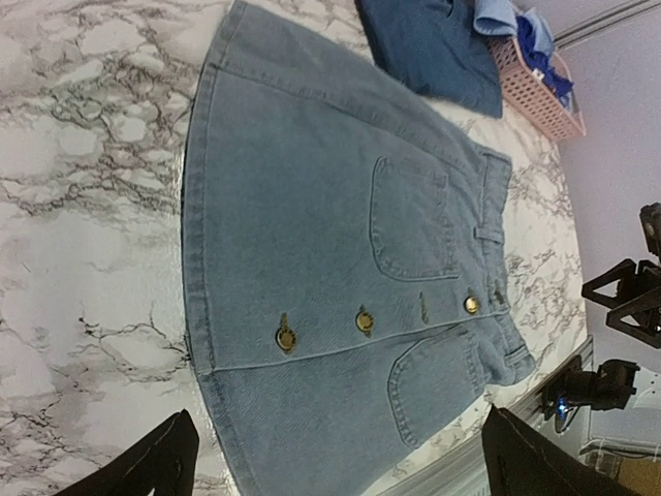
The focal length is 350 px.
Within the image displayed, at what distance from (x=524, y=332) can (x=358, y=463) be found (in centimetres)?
33.2

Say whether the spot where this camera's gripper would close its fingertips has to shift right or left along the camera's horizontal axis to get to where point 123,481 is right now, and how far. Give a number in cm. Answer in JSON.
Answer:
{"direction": "left", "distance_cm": 4.8}

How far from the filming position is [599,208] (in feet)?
2.069

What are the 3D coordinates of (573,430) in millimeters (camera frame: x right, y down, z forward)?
(527, 390, 585)

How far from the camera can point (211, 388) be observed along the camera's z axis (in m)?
0.231

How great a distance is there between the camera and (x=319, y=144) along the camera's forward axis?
0.310 metres

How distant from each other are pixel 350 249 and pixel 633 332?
1.028 feet

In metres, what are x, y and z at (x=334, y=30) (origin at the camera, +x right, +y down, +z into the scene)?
(-0.003, -0.260, 0.347)

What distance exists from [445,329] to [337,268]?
0.475ft

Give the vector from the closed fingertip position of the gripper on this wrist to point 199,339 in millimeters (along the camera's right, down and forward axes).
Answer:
(-99, 7, 139)

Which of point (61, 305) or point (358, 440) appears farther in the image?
point (358, 440)

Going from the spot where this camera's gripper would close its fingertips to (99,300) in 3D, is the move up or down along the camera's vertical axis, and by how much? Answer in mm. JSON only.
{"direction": "up", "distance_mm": 22}

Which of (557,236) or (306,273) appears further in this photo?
(557,236)

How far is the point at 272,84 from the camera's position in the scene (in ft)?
0.958

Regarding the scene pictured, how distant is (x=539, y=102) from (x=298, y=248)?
0.544 meters

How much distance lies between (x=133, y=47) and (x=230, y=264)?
209 mm

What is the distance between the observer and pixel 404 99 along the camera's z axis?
36.3cm

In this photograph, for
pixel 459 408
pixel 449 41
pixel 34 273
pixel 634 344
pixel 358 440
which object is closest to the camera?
pixel 34 273

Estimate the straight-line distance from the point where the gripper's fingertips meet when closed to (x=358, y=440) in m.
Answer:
0.237

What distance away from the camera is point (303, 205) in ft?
0.953

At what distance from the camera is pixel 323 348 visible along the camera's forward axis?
284mm

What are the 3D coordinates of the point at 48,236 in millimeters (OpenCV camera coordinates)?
(-202, -13, 186)

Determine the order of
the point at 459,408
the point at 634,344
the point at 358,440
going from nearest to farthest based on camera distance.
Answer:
the point at 358,440, the point at 459,408, the point at 634,344

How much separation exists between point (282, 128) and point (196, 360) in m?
0.205

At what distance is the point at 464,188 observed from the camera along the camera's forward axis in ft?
1.333

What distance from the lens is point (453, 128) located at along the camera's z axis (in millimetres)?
411

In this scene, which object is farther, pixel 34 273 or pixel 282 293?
pixel 282 293
